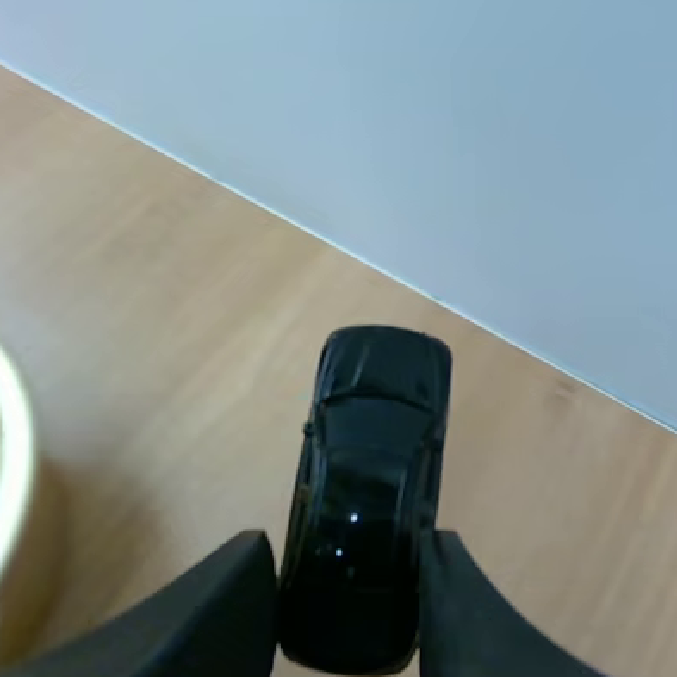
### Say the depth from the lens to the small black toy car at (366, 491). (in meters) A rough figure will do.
Close to 0.12 meters.

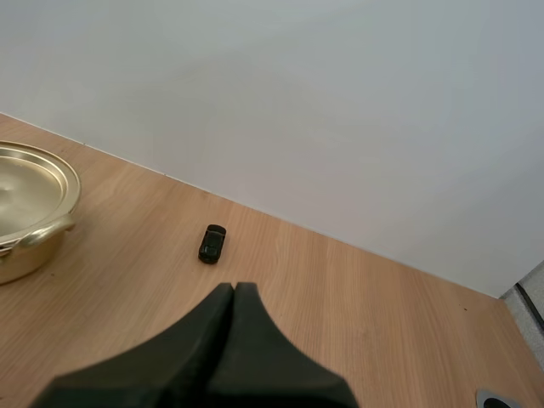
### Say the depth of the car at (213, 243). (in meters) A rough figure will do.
Close to 0.43 meters.

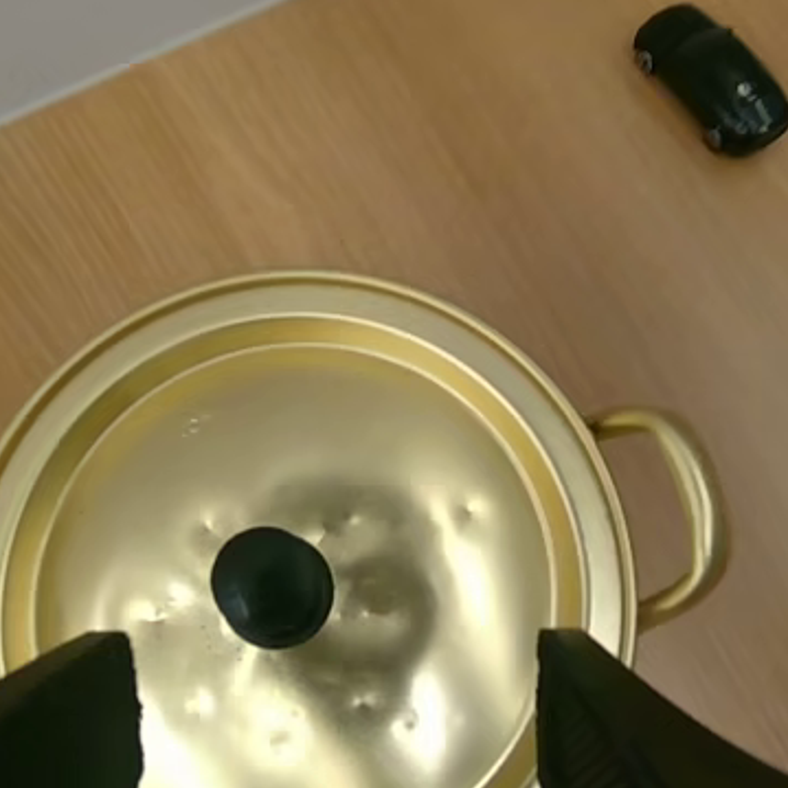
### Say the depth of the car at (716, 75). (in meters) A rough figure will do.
Close to 0.31 meters.

